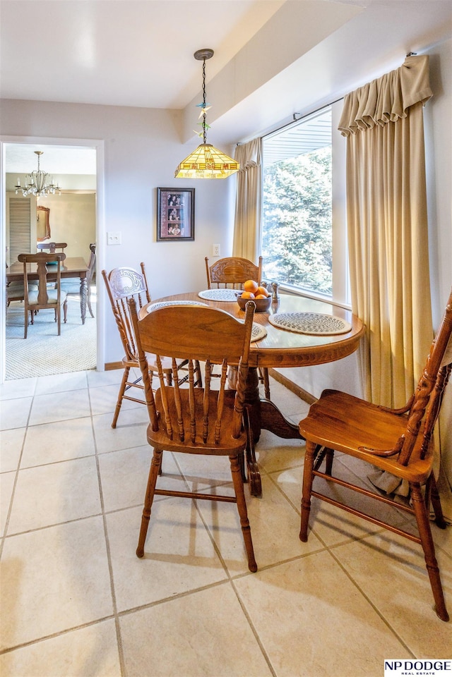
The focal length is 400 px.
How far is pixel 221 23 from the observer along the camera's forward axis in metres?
2.13

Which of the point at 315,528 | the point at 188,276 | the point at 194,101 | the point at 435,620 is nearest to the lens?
the point at 435,620

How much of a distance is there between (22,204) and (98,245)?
6.48 meters

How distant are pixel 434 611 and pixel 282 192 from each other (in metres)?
2.95

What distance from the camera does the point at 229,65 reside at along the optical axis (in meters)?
2.59

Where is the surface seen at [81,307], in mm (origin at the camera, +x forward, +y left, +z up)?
(5695, 2052, 437)

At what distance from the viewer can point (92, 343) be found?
465 centimetres

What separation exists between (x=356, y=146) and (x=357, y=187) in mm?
212

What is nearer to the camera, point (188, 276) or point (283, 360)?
point (283, 360)

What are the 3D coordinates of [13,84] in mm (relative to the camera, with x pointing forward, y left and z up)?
(2916, 1549, 1852)

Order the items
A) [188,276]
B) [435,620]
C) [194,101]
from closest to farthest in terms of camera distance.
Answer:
[435,620] < [194,101] < [188,276]

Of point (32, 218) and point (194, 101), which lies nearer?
point (194, 101)

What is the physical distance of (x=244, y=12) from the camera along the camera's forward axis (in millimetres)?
2035

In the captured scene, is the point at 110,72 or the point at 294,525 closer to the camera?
the point at 294,525

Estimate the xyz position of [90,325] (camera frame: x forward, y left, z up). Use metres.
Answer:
(5.54, 1.87, 0.18)

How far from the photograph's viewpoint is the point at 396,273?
1.92 meters

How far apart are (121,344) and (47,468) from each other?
5.68 feet

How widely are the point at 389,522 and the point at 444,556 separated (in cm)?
23

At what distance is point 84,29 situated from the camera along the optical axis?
2.18 meters

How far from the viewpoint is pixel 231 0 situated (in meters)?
1.92

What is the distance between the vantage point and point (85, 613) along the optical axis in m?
1.34

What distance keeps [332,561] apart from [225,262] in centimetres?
234

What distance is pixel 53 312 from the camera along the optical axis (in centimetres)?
632
